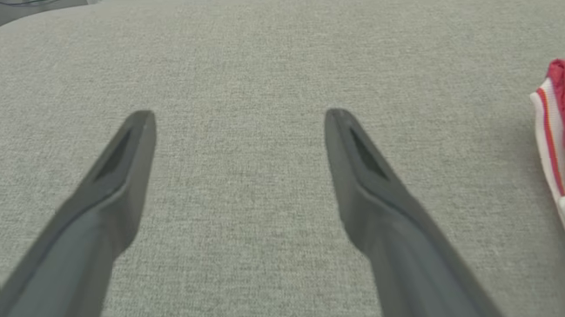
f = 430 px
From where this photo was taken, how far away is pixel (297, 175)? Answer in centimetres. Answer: Around 24.0 centimetres.
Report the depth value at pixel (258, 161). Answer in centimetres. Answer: About 24.8 centimetres from the camera.
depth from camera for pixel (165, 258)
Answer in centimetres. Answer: Pixel (165, 258) sits about 21.1 centimetres away.
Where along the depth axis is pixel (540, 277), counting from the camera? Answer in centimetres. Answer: Around 20.4 centimetres.
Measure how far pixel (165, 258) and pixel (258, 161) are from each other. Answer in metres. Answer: roughly 0.074 metres
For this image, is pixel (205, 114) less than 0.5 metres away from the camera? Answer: Yes
